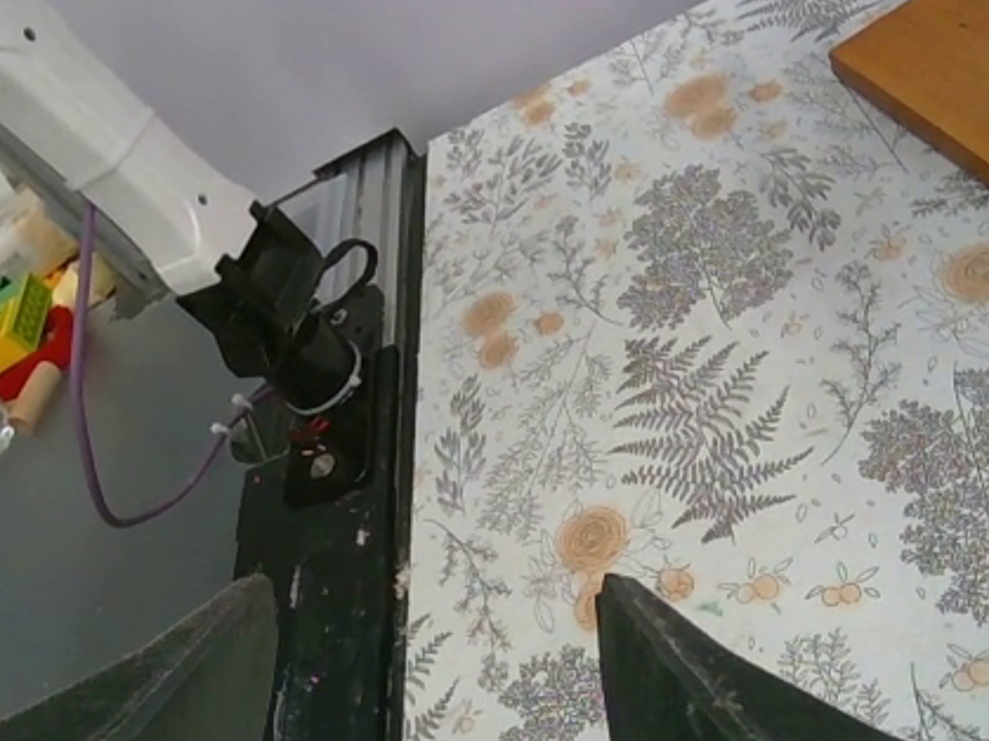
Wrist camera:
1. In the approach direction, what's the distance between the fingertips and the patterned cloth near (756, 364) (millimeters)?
288 mm from the fingertips.
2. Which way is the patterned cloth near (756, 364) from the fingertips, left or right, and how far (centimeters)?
It comes to 16.9 cm to the right.
